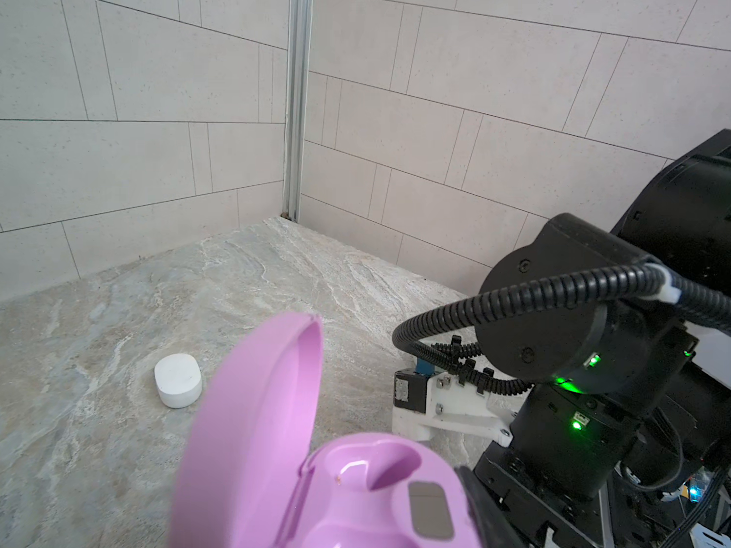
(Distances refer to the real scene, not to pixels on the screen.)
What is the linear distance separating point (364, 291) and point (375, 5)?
50.8 centimetres

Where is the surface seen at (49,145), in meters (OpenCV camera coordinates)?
(-0.416, -0.159, 0.467)

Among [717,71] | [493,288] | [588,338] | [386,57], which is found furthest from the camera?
[386,57]

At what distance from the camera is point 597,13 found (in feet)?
1.604

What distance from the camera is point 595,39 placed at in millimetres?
499

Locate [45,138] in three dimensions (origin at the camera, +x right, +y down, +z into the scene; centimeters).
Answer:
(-41.6, -16.5, 46.2)

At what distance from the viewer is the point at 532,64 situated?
54.8cm

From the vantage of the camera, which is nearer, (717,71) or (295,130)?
(717,71)

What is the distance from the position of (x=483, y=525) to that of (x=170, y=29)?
701mm

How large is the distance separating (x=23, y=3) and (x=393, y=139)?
0.540m

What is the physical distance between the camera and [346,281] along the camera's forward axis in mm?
637

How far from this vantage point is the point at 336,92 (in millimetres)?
746

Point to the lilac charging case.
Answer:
[358,491]

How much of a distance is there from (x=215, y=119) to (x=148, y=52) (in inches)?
5.49

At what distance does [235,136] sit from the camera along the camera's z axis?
0.705 metres

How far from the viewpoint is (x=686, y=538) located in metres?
0.296

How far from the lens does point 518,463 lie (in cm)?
19.4

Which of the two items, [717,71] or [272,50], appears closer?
[717,71]
